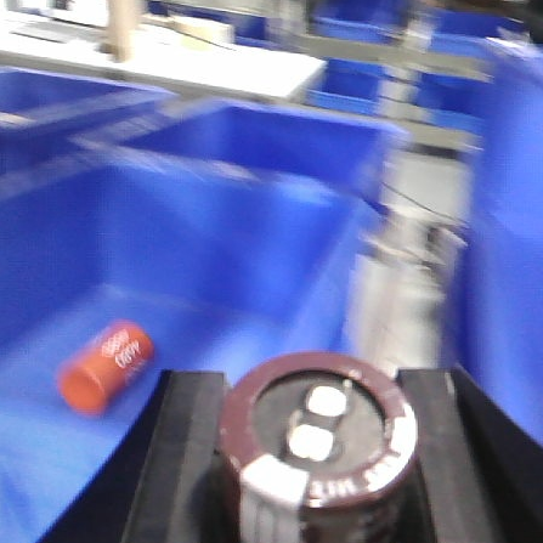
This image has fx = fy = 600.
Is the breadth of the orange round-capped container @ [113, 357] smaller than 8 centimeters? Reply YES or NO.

YES

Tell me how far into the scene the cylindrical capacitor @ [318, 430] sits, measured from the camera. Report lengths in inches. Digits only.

3.6

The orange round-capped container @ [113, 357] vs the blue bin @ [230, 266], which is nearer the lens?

orange round-capped container

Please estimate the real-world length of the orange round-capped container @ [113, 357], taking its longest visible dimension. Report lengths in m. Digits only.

0.089

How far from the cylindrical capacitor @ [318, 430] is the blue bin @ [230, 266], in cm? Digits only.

56.4

